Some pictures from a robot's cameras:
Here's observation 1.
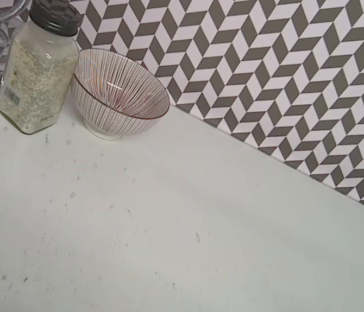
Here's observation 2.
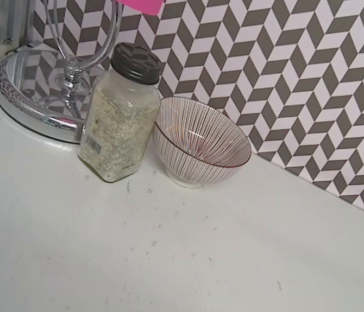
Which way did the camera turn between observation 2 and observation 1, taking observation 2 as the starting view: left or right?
right
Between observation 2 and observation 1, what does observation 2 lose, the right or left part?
right
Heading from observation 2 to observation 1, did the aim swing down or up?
down
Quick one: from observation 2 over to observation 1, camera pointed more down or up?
down
